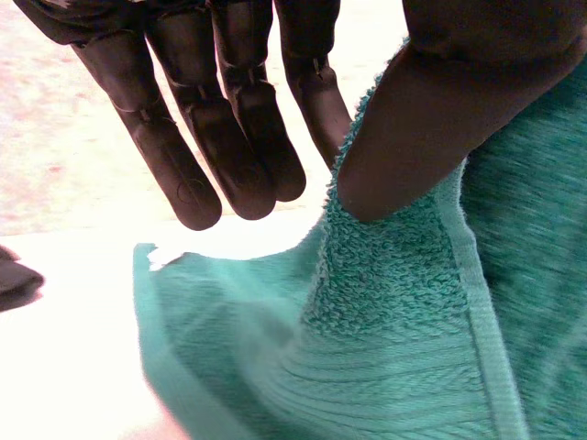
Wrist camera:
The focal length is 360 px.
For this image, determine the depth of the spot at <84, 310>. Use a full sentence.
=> The image puts the spot at <84, 310> at a depth of 27.8cm.
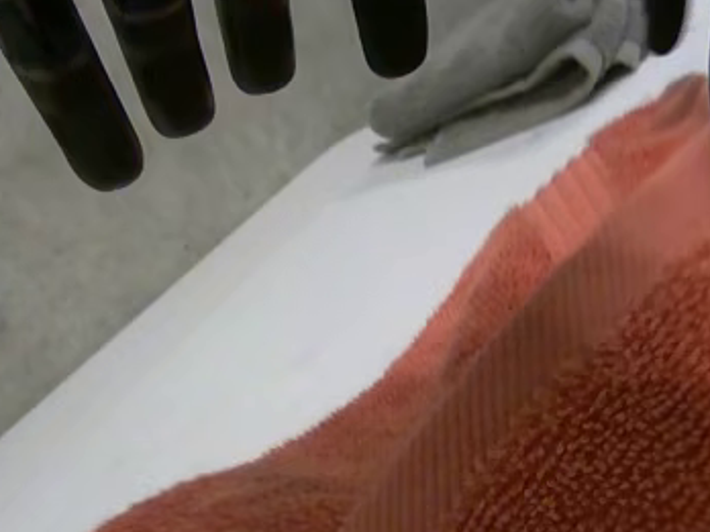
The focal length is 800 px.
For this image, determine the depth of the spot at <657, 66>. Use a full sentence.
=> The image puts the spot at <657, 66> at a depth of 48.4cm.
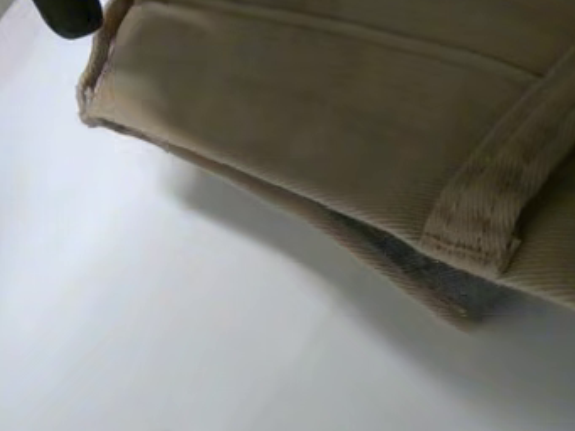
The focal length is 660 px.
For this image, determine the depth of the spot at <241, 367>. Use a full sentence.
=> The image puts the spot at <241, 367> at a depth of 16.9cm.
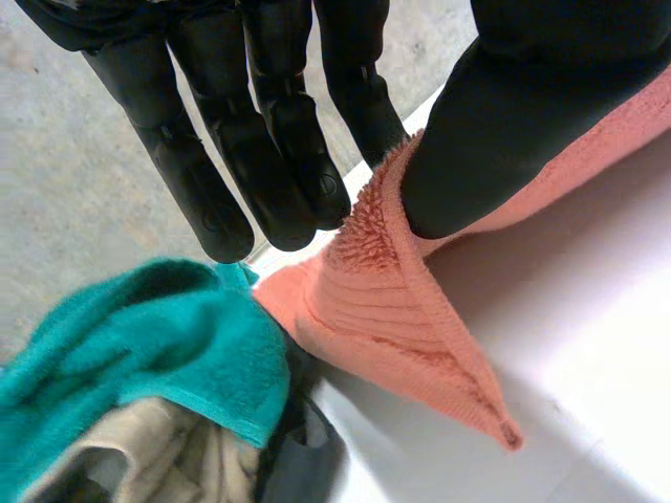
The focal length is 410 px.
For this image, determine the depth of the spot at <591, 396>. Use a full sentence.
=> The image puts the spot at <591, 396> at a depth of 17.9cm.
